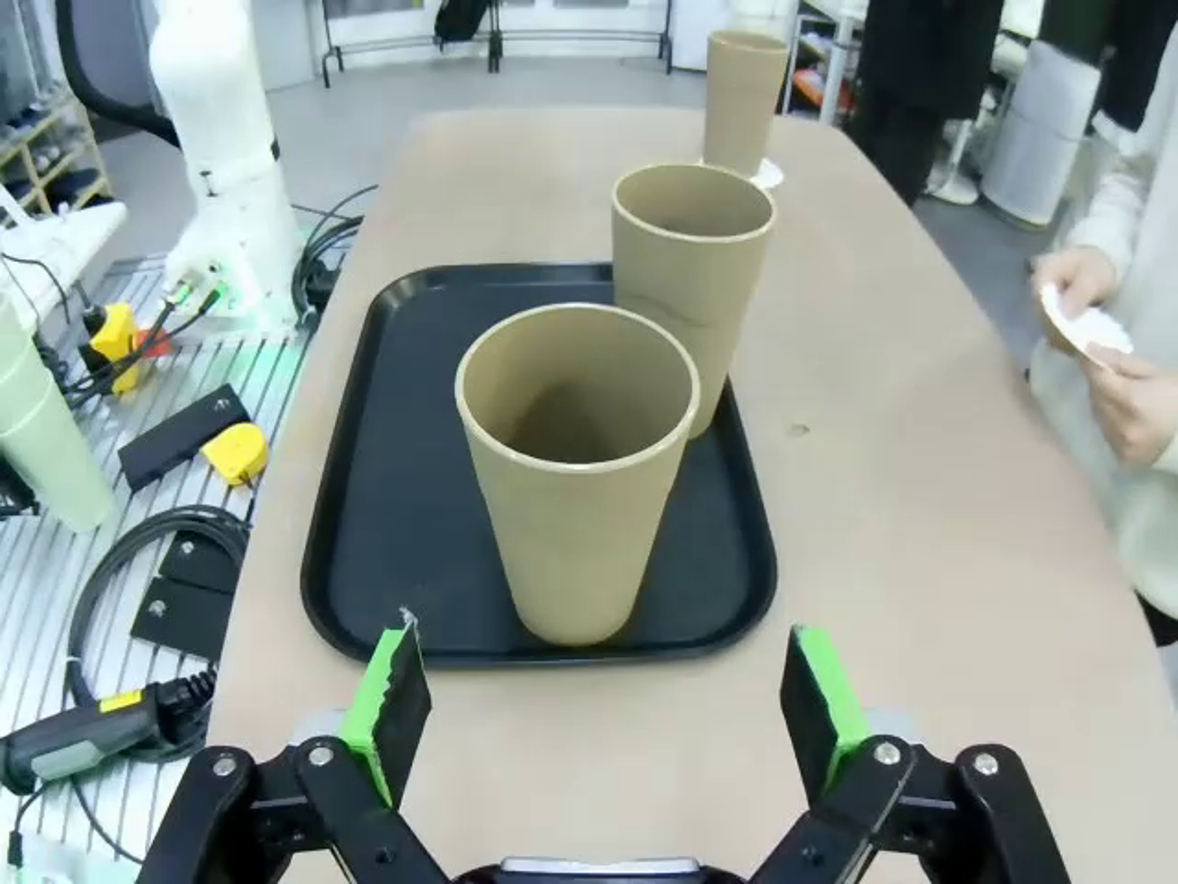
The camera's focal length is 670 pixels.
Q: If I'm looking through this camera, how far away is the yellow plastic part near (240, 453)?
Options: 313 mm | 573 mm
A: 573 mm
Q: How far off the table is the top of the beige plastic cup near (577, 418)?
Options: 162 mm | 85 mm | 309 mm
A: 162 mm
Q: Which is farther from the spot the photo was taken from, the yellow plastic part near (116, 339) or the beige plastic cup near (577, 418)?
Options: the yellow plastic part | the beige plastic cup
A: the yellow plastic part
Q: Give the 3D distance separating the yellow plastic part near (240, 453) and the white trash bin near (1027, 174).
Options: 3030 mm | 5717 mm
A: 3030 mm
